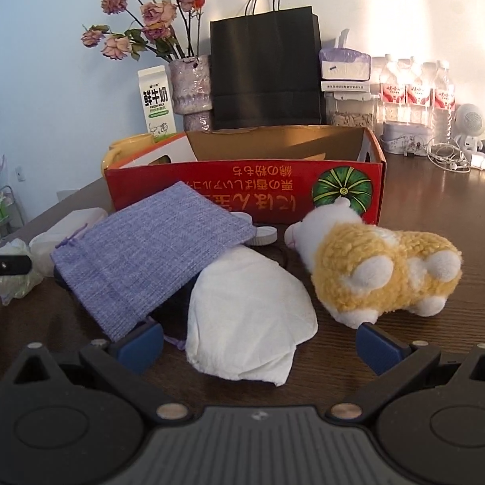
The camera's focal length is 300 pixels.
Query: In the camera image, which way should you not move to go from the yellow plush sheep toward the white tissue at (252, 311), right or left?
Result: right
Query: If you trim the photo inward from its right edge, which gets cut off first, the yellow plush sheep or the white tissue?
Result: the yellow plush sheep
